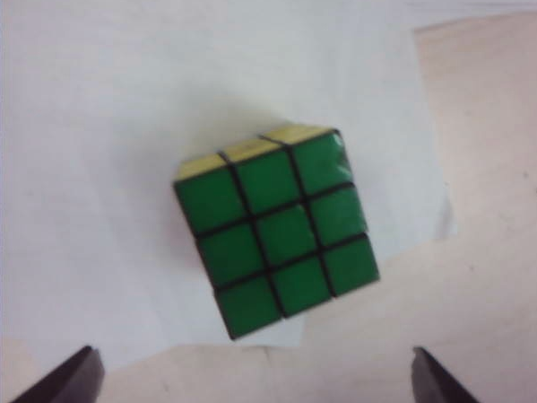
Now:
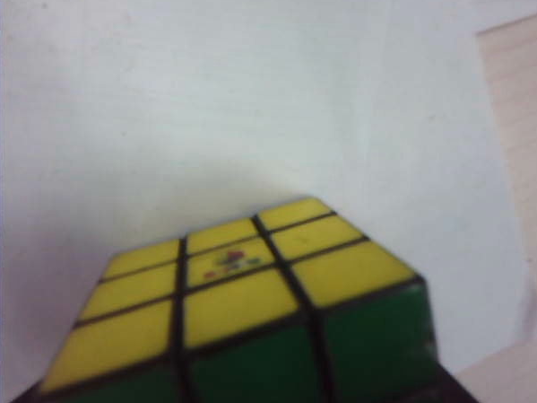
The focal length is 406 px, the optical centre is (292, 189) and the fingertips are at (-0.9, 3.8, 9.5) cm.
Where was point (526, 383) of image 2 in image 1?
[444, 271]
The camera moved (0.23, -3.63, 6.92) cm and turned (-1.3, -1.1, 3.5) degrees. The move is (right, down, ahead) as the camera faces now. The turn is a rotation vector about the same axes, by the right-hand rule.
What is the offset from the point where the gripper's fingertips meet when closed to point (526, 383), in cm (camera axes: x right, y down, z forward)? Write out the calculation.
Same point in image 1: (444, 271)
Lens distortion: small
Without the rotation = (444, 271) rotated by (1.3, 1.1, -3.5) degrees = (457, 252)
Disparity in y = 252 − 383 = -131 px
Pixels from centre = 252 − 189 = 63 px
Depth = (focal length × move down − pixels from centre × move ahead) / disparity = (406 × (-3.63) − 63 × 6.92) / (-131) = (-1473.78 − 435.96) / (-131) = -1909.74 / (-131) = 14.6 cm
Right of the camera = (x − centre x) × depth / focal length = (526 − 292) × 14.6 / 406 = 8.4 cm
Down from the camera = (y − centre y) × depth / focal length = (383 − 189) × 14.6 / 406 = 7.0 cm
Offset = (right, down, depth) − fingertips = (8.4, 7.0, 14.6) − (-0.9, 3.8, 9.5) = (9.3, 3.2, 5.1) cm
Would the fingertips close on that exact spot? no
